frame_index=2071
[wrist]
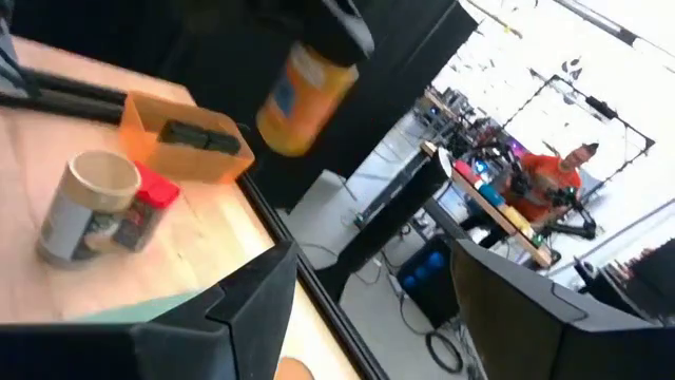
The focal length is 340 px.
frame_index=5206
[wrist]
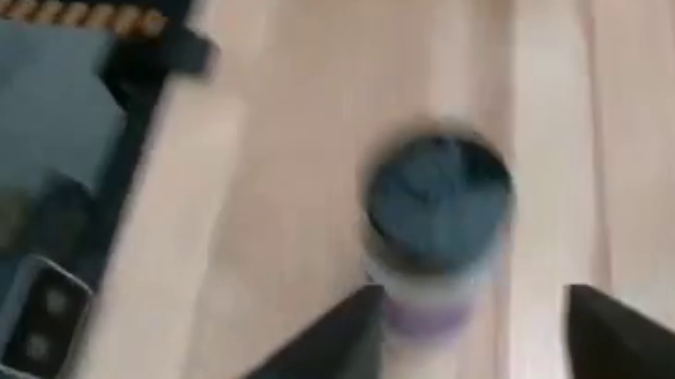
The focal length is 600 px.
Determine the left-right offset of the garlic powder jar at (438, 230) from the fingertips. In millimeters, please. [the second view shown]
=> 5mm to the left
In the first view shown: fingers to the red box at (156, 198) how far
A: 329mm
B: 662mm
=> A
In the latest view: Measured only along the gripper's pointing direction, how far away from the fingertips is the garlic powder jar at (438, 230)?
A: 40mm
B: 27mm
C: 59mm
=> C
